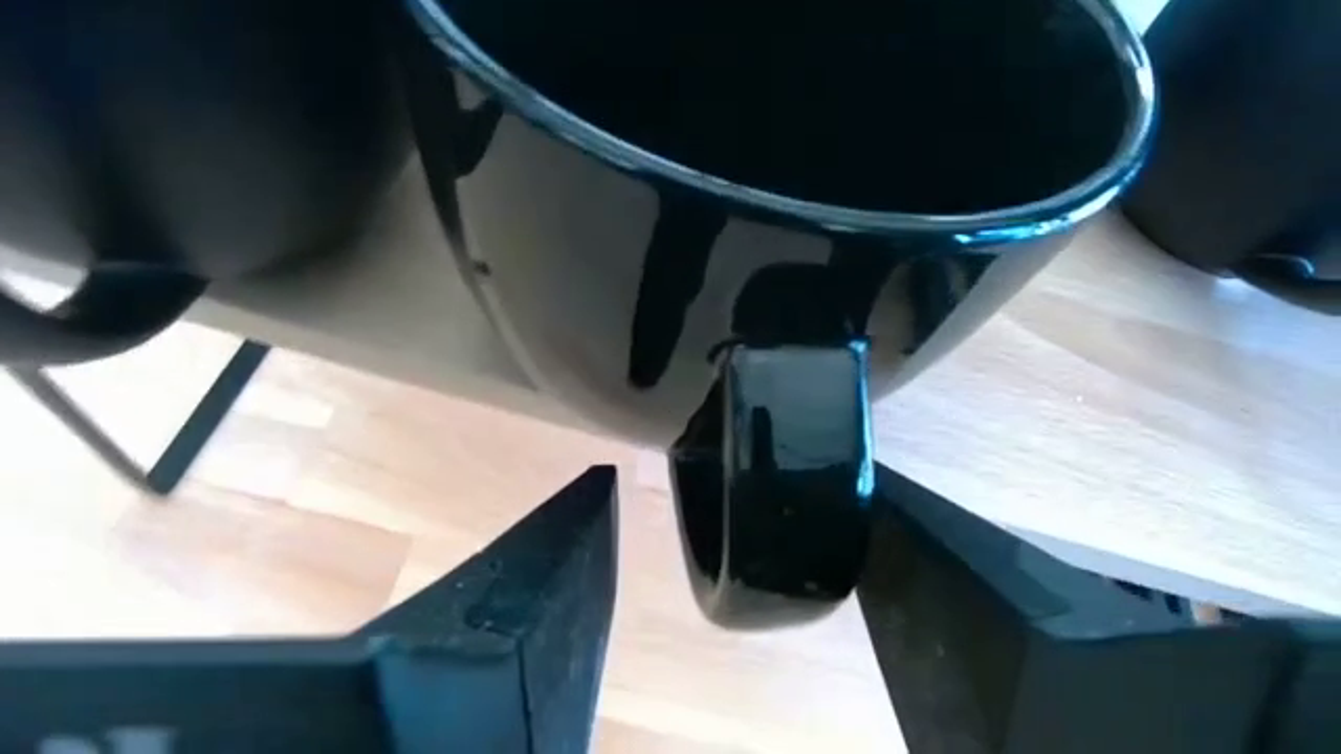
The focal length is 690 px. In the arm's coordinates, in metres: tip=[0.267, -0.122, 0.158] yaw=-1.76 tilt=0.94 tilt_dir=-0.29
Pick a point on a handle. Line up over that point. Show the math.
Handle: at (133, 296)
Going straight down, the gripper lands at: (735, 491)
Error right in the picture ~ -0.104 m
Error up in the picture ~ 0.030 m
Picture right, in the arm's axes = (cos(yaw), sin(yaw)) = (cos(-1.76), sin(-1.76)) = (-0.188, -0.982)
Picture up, in the arm's axes = (-sin(yaw), cos(yaw)) = (0.982, -0.188)
Move = error right * picture right + error up * picture up = -0.104 * (-0.188, -0.982) + 0.030 * (0.982, -0.188) = (0.049, 0.096) m
Goal = tip + move = (0.267, -0.122) + (0.049, 0.096) = (0.316, -0.026) m
Distance to move = sqrt(0.049**2 + 0.096**2) = 0.108 m
Lined up to begin with (within 0.02 m)? 0.108 >= 0.02, so no
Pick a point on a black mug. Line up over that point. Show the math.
Black mug: at (692, 197)
Going straight down, the gripper lands at: (735, 491)
Error right in the picture ~ -0.016 m
Error up in the picture ~ 0.007 m
Picture right, in the arm's axes = (cos(yaw), sin(yaw)) = (cos(-1.76), sin(-1.76)) = (-0.188, -0.982)
Picture up, in the arm's axes = (-sin(yaw), cos(yaw)) = (0.982, -0.188)
Move = error right * picture right + error up * picture up = -0.016 * (-0.188, -0.982) + 0.007 * (0.982, -0.188) = (0.010, 0.014) m
Goal = tip + move = (0.267, -0.122) + (0.010, 0.014) = (0.277, -0.108) m
Distance to move = sqrt(0.010**2 + 0.014**2) = 0.017 m
Lined up to begin with (within 0.02 m)? 0.017 < 0.02, so yes
